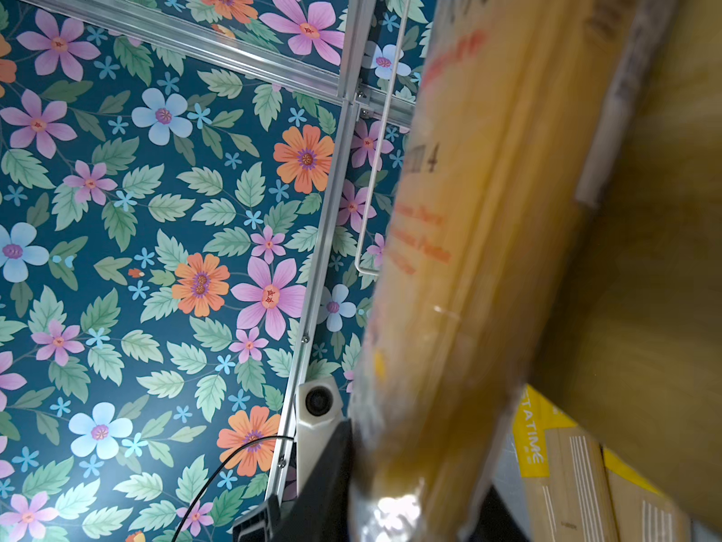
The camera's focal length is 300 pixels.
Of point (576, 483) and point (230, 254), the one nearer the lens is point (576, 483).
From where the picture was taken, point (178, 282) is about 57.7 centimetres away.
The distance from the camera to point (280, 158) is 58.6 centimetres.
